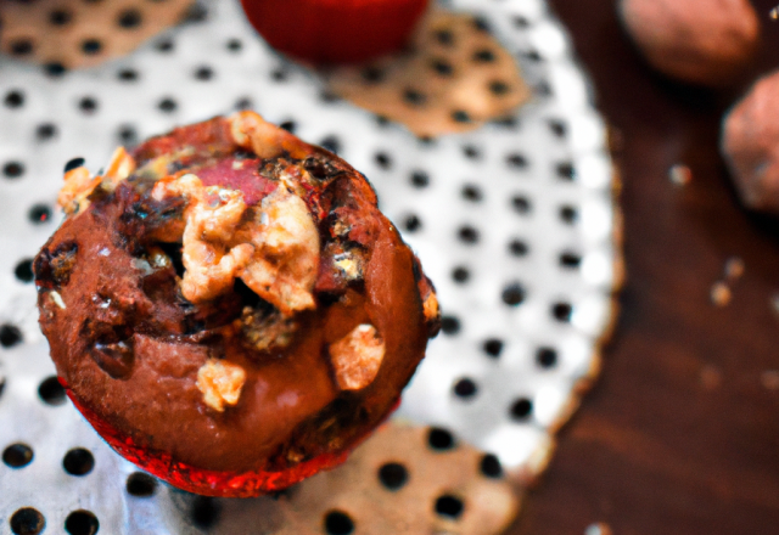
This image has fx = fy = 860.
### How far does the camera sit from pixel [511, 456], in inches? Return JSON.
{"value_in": 8.0}

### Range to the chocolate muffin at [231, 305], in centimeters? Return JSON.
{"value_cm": 14.4}

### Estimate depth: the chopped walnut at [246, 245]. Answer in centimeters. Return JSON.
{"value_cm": 14.0}

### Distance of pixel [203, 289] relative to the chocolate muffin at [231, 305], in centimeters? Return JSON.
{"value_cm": 0.7}

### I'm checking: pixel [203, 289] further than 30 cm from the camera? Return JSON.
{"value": false}

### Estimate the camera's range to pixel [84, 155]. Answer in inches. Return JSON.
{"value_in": 8.1}

